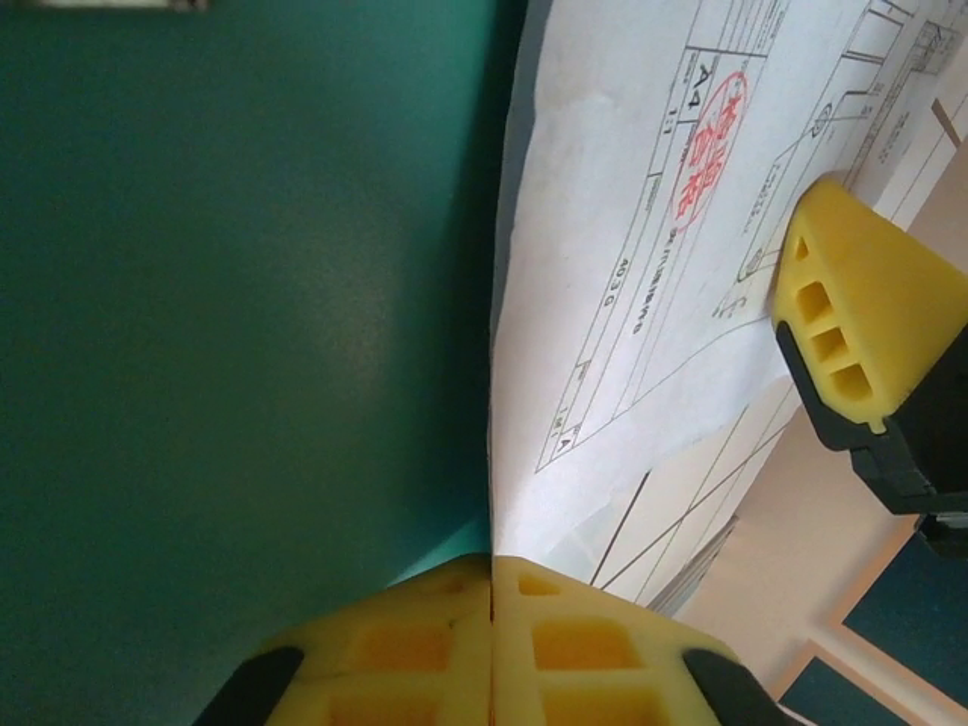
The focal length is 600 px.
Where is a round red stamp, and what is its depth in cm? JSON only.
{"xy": [714, 135], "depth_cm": 10.0}
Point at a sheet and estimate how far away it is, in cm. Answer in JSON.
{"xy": [687, 120], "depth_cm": 9.0}
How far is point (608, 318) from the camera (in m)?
0.10
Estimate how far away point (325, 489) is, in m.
0.07
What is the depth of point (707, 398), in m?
0.19
